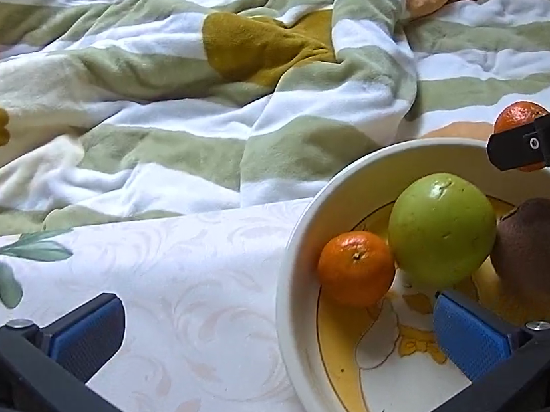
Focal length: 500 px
[request] False or true: from the camera, it is false that the green fruit near x=443, y=223 is left of the brown kiwi?
[reply] false
[request] Would pulling the green fruit near x=443, y=223 toward the brown kiwi mean dragging it to the right in the image?
[reply] yes
[request] Suppose another picture is butted against this photo's right edge. Is the bowl near x=372, y=370 nearer that shared border than the opposite edge?
[reply] yes
